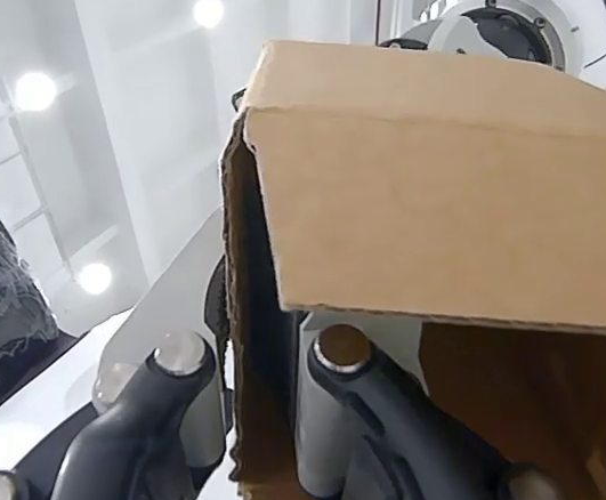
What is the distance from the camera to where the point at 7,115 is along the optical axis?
383.9 centimetres

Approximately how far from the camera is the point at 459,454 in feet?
0.24

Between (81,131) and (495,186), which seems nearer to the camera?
(495,186)

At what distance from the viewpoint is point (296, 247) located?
77 millimetres

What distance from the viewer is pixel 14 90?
3940 mm

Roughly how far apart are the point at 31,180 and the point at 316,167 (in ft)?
15.02

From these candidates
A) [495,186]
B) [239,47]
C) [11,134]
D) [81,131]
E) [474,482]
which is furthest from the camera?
[239,47]

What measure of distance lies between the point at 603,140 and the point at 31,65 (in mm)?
4655

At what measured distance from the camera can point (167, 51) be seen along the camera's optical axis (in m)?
4.82

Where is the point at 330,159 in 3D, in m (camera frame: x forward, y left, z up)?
(0.093, -0.004, 0.015)

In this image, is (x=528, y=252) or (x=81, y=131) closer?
(x=528, y=252)

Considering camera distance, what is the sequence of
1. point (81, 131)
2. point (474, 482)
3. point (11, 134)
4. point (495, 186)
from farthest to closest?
point (81, 131) > point (11, 134) > point (495, 186) > point (474, 482)

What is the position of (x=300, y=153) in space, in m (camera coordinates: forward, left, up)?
(0.095, 0.001, 0.016)

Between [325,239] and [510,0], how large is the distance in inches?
9.39

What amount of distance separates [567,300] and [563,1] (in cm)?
25.3

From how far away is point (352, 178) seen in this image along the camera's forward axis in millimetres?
90

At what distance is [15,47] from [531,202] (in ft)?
15.15

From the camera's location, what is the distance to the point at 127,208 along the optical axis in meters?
4.73

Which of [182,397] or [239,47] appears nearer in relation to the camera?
[182,397]

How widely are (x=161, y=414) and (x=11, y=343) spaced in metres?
0.47

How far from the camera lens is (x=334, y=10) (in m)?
6.58

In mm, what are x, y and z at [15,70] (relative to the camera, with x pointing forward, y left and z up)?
(3921, 2160, 1313)

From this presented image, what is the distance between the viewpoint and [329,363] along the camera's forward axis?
0.274ft
